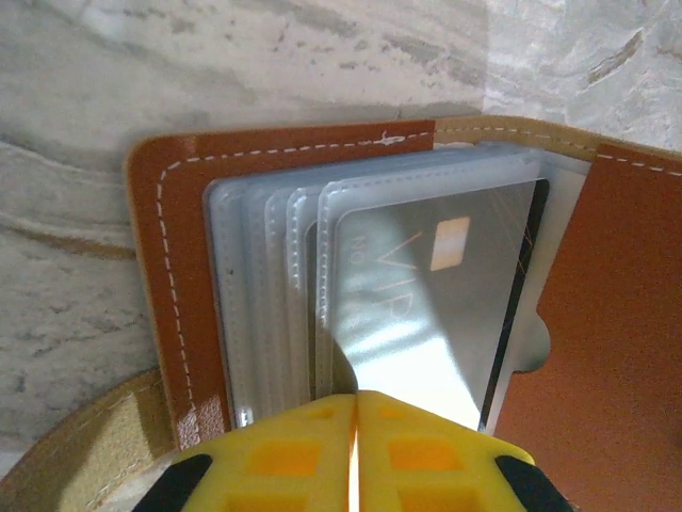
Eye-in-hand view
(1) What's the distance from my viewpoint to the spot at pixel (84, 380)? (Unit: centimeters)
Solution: 7.0 cm, roughly.
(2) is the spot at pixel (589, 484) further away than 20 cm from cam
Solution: no
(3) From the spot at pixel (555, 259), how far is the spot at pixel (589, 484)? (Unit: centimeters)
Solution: It's about 6.0 cm.
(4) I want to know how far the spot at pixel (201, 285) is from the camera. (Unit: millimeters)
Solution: Maybe 70 mm.
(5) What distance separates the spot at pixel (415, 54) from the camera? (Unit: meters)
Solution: That's 0.080 m.
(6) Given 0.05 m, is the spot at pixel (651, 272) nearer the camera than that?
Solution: no
